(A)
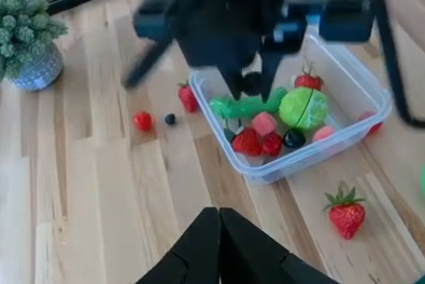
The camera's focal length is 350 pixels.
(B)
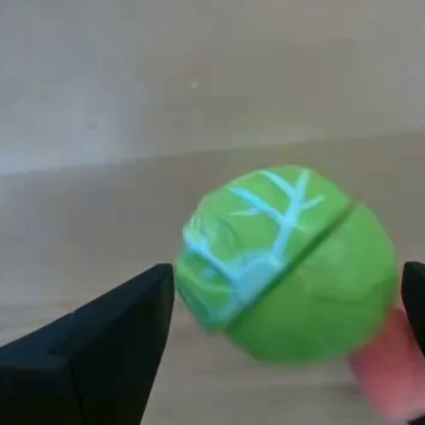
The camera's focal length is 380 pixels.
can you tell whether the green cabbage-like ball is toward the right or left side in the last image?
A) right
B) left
A
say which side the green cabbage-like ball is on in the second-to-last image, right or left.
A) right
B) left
A
